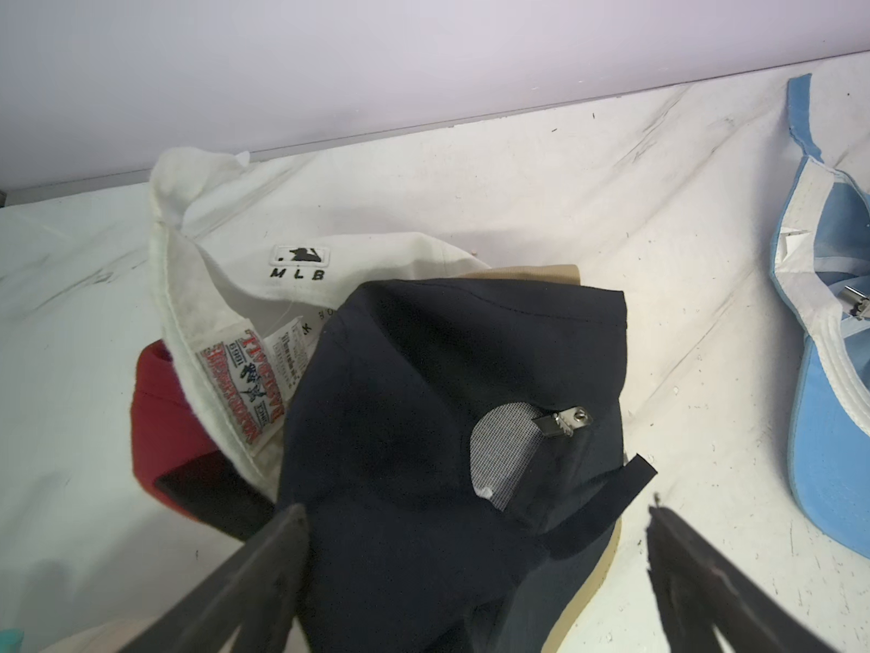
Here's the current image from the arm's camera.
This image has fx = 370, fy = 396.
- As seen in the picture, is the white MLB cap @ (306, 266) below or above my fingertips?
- The white MLB cap @ (306, 266) appears above the fingertips in the picture.
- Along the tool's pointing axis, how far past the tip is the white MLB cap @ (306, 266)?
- The white MLB cap @ (306, 266) is 0.131 m ahead.
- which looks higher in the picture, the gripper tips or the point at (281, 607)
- The gripper tips are higher in the picture.
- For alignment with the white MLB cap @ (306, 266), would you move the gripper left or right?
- Left!
